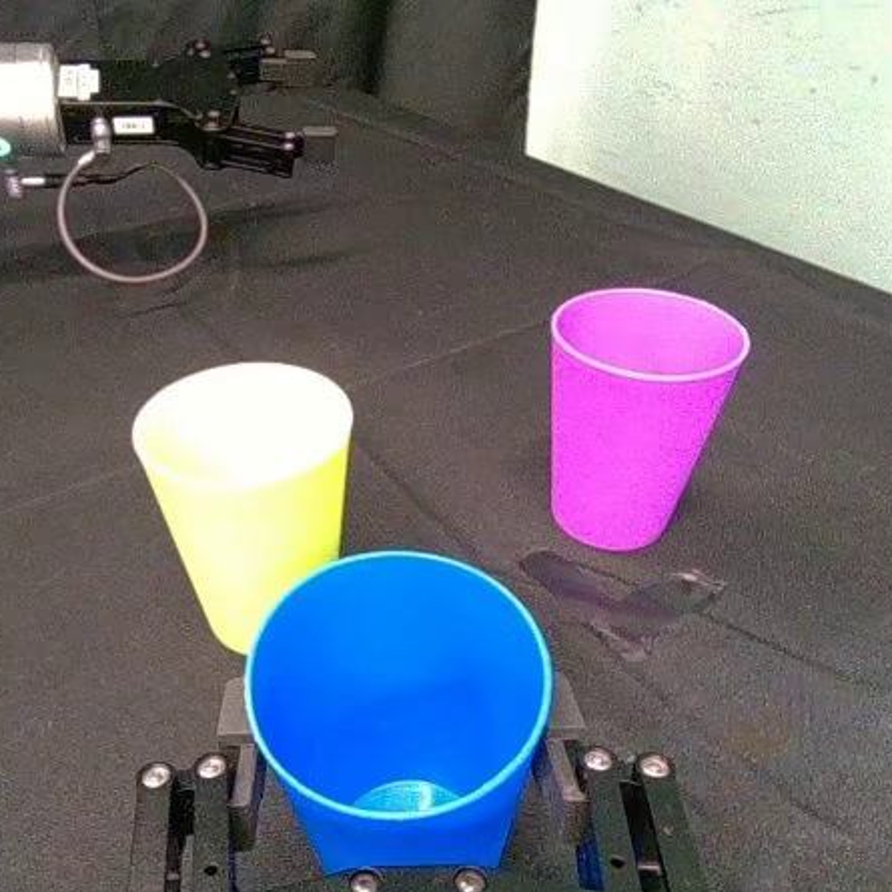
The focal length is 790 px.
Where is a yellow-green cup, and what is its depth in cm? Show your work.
Location: (243, 441)
Endpoints: (170, 533), (347, 458)
Size in the image = √((347 - 170)² + (533 - 458)²) = 192 px
Actual size ≈ 5.7 cm
Depth = focal length · actual size / size in the image = 790 · 5.7 / 192 = 23.5 cm
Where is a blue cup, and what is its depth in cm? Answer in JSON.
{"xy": [399, 672], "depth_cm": 19.5}
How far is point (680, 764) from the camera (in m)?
0.230
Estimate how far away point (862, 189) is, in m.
0.699
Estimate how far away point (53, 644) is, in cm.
27.4
